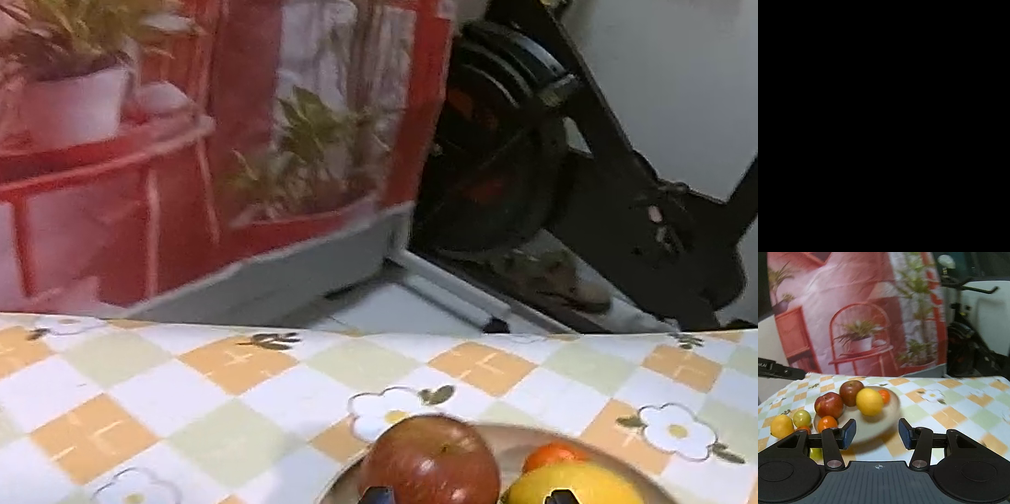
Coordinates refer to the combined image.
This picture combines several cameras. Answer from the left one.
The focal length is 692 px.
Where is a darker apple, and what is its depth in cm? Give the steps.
Location: (436, 471)
Opposite edges: (361, 468), (501, 482)
Apparent span = sqrt((501 - 361)^2 + (482 - 468)^2) = 141 px
True span ≈ 6.1 cm
Depth = focal length * true span / apparent span = 692 * 6.1 / 141 = 29.9 cm
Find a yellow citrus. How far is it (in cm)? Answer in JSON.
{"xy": [611, 499], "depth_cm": 28.7}
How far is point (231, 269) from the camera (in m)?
1.020
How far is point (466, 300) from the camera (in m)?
1.380
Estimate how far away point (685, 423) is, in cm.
43.6
